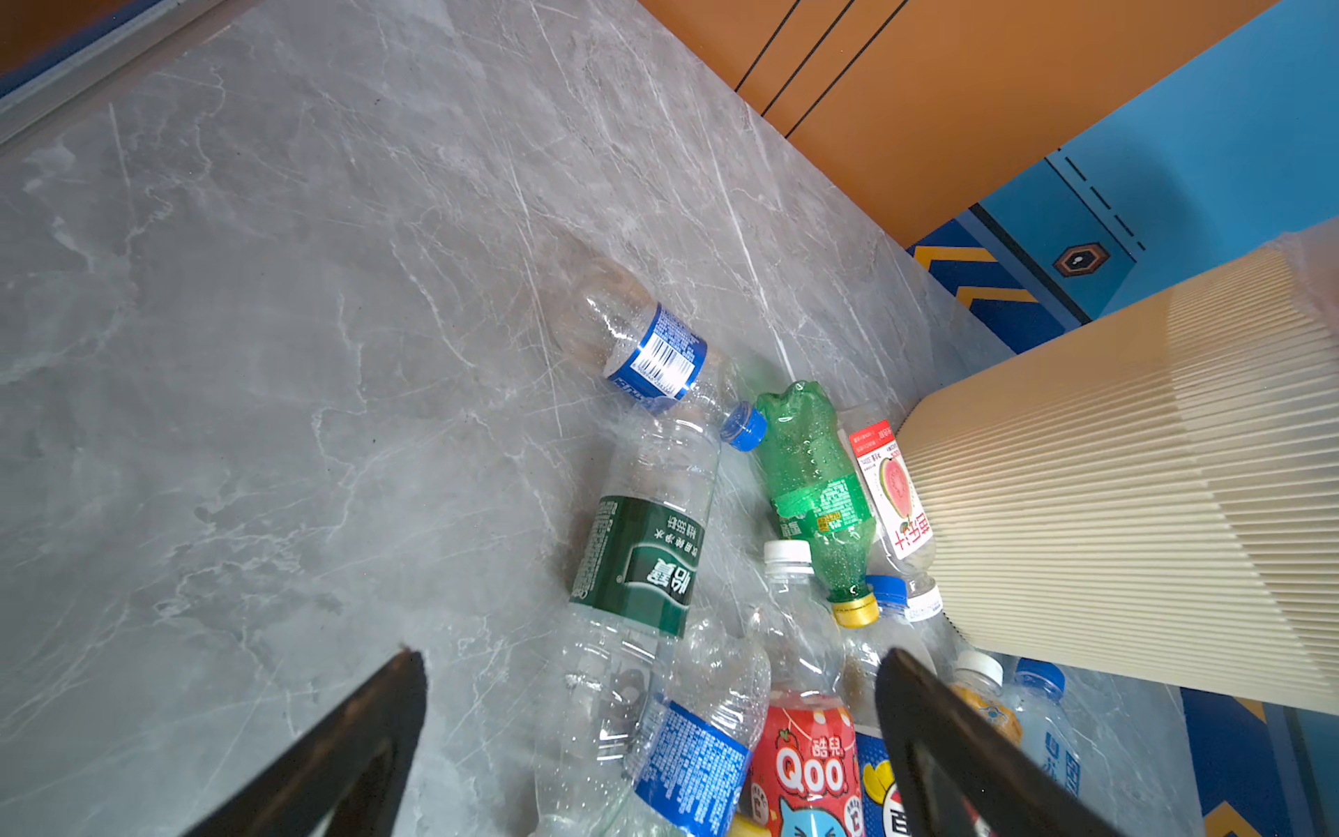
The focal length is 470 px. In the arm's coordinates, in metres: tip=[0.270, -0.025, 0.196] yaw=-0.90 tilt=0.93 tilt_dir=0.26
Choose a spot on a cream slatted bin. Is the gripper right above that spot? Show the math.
Cream slatted bin: pixel (1127, 469)
Going straight down, the gripper lands at: (480, 633)
Error right in the image ≈ 0.322 m
Error up in the image ≈ 0.080 m
Image right, in the arm's axes = (cos(yaw), sin(yaw)) = (cos(-0.90), sin(-0.90)) = (0.622, -0.783)
Image up, in the arm's axes = (-sin(yaw), cos(yaw)) = (0.783, 0.622)
Move = error right · image right + error up · image up = 0.322 · (0.622, -0.783) + 0.080 · (0.783, 0.622) = (0.263, -0.202) m
Target = tip + move = (0.270, -0.025) + (0.263, -0.202) = (0.533, -0.227) m
Length of the move = √(0.263² + (-0.202)²) = 0.332 m
Lined up (within 0.02 m)? 0.332 ≥ 0.02, so no
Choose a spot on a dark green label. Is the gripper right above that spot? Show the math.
Dark green label: pixel (644, 547)
Going straight down, the gripper lands at: (480, 633)
Error right in the image ≈ 0.064 m
Error up in the image ≈ 0.037 m
Image right, in the arm's axes = (cos(yaw), sin(yaw)) = (cos(-0.90), sin(-0.90)) = (0.622, -0.783)
Image up, in the arm's axes = (-sin(yaw), cos(yaw)) = (0.783, 0.622)
Move = error right · image right + error up · image up = 0.064 · (0.622, -0.783) + 0.037 · (0.783, 0.622) = (0.069, -0.027) m
Target = tip + move = (0.270, -0.025) + (0.069, -0.027) = (0.339, -0.052) m
Length of the move = √(0.069² + (-0.027)²) = 0.074 m
Lined up (within 0.02 m)? 0.074 ≥ 0.02, so no
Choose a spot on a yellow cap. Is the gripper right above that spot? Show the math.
Yellow cap: pixel (858, 614)
Going straight down, the gripper lands at: (480, 633)
Error right in the image ≈ 0.237 m
Error up in the image ≈ 0.005 m
Image right, in the arm's axes = (cos(yaw), sin(yaw)) = (cos(-0.90), sin(-0.90)) = (0.622, -0.783)
Image up, in the arm's axes = (-sin(yaw), cos(yaw)) = (0.783, 0.622)
Move = error right · image right + error up · image up = 0.237 · (0.622, -0.783) + 0.005 · (0.783, 0.622) = (0.151, -0.182) m
Target = tip + move = (0.270, -0.025) + (0.151, -0.182) = (0.421, -0.207) m
Length of the move = √(0.151² + (-0.182)²) = 0.236 m
Lined up (within 0.02 m)? 0.236 ≥ 0.02, so no
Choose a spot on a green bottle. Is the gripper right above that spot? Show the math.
Green bottle: pixel (811, 475)
Going straight down, the gripper lands at: (480, 633)
Error right in the image ≈ 0.195 m
Error up in the image ≈ 0.089 m
Image right, in the arm's axes = (cos(yaw), sin(yaw)) = (cos(-0.90), sin(-0.90)) = (0.622, -0.783)
Image up, in the arm's axes = (-sin(yaw), cos(yaw)) = (0.783, 0.622)
Move = error right · image right + error up · image up = 0.195 · (0.622, -0.783) + 0.089 · (0.783, 0.622) = (0.191, -0.097) m
Target = tip + move = (0.270, -0.025) + (0.191, -0.097) = (0.461, -0.122) m
Length of the move = √(0.191² + (-0.097)²) = 0.214 m
Lined up (within 0.02 m)? 0.214 ≥ 0.02, so no
